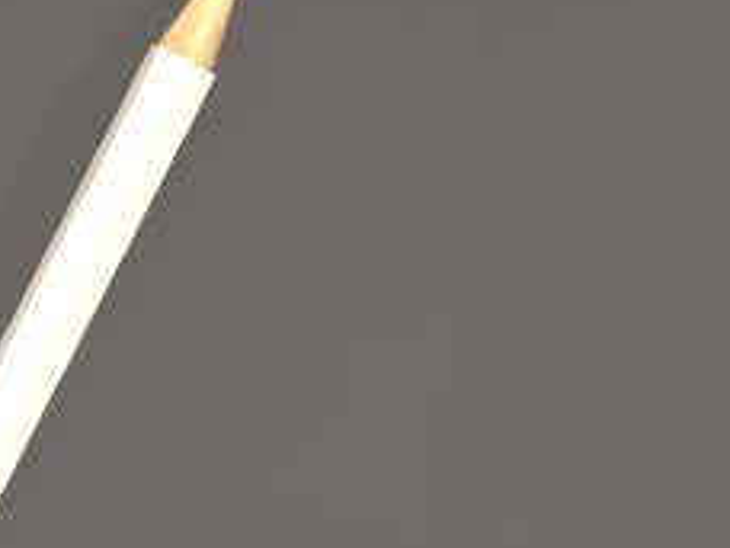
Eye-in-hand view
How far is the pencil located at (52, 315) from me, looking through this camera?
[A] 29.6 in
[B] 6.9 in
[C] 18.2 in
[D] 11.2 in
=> [B]
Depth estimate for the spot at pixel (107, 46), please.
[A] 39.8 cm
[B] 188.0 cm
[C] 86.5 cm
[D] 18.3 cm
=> [D]
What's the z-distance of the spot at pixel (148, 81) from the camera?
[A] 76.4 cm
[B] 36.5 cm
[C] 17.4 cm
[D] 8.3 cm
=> [C]
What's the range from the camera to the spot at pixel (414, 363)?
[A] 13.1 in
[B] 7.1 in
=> [B]
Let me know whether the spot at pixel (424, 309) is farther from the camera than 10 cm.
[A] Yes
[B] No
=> [A]
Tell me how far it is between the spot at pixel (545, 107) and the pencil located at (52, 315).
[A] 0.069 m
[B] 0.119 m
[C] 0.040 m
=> [A]
